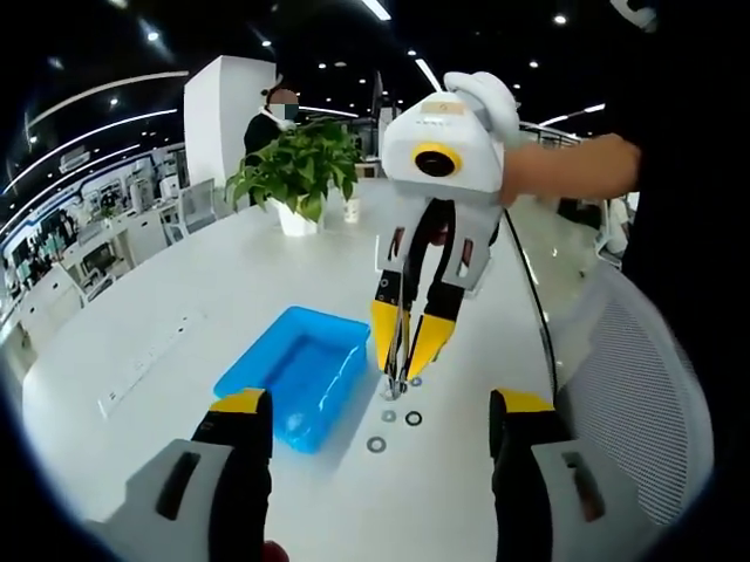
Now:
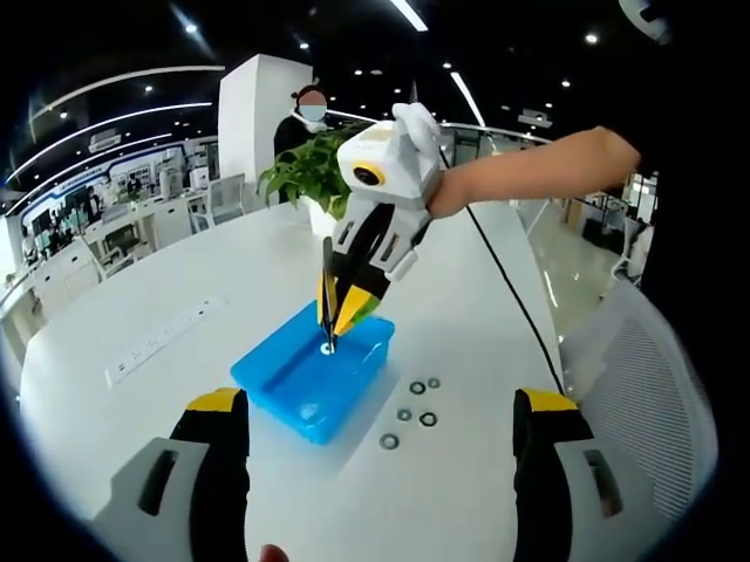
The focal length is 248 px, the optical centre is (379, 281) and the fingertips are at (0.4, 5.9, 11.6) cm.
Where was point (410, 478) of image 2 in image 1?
[400, 479]
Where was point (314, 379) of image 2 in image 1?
[298, 389]
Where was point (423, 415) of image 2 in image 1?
[408, 414]
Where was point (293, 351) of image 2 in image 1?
[274, 362]
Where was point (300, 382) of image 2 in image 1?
[284, 392]
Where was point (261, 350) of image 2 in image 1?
[243, 364]
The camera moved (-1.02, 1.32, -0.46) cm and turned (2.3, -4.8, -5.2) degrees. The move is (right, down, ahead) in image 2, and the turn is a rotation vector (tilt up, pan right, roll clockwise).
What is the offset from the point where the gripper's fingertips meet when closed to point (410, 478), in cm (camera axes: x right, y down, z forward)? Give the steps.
Match in image 1: (400, 479)
Lens distortion: too large to triangulate
Depth: about 17.3 cm
Right of the camera: about 2.8 cm
Down from the camera: about 18.0 cm
Offset = (right, down, depth) - fingertips = (2.8, 18.0, 17.3) - (0.4, 5.9, 11.6) = (2.4, 12.1, 5.7) cm
Between the fingers? no
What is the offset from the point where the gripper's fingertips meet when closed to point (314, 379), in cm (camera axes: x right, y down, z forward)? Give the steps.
Match in image 1: (298, 389)
Lens distortion: too large to triangulate
Depth: about 27.5 cm
Right of the camera: about -7.9 cm
Down from the camera: about 11.8 cm
Offset = (right, down, depth) - fingertips = (-7.9, 11.8, 27.5) - (0.4, 5.9, 11.6) = (-8.3, 5.9, 15.9) cm
Between the fingers? no
